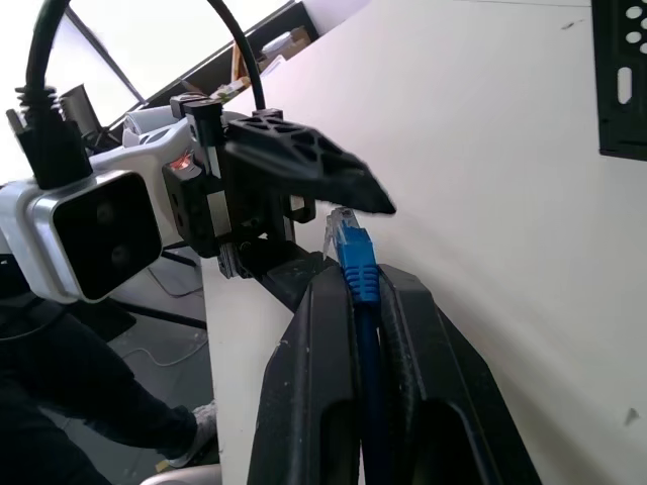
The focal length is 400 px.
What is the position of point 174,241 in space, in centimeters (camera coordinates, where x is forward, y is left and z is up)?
(18.5, 6.7, 0.0)

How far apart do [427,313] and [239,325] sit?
0.224 meters

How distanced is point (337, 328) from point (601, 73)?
195 mm

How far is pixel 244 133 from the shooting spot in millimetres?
149

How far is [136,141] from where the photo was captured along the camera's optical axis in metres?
0.182

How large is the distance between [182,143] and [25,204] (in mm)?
62

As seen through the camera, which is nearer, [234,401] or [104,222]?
[104,222]

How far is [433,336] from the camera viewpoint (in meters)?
0.067

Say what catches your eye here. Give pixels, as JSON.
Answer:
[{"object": "blue ethernet cable", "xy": [361, 303]}]

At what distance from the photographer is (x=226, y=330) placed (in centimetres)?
28.0

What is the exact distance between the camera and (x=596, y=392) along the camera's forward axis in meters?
0.150

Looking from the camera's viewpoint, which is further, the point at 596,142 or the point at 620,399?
the point at 596,142

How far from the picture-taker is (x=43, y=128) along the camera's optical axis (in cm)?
13.7

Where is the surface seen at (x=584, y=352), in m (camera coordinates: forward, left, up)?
(0.161, -0.108, -0.045)

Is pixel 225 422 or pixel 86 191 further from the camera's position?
pixel 225 422

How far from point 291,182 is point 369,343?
68mm

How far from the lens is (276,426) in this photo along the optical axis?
5.8cm

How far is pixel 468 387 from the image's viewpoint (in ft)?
0.200
